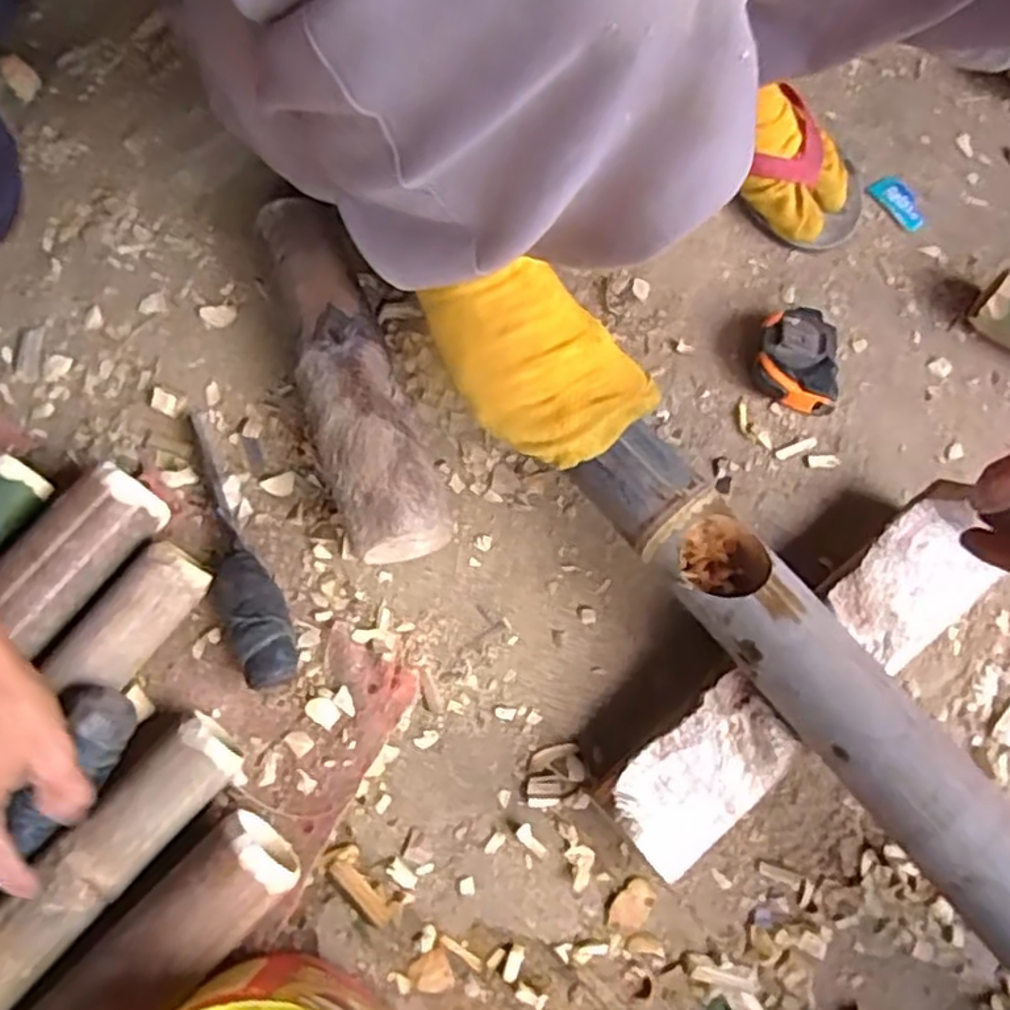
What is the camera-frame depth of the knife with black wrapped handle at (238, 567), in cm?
54.2
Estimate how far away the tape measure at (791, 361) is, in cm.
59.5
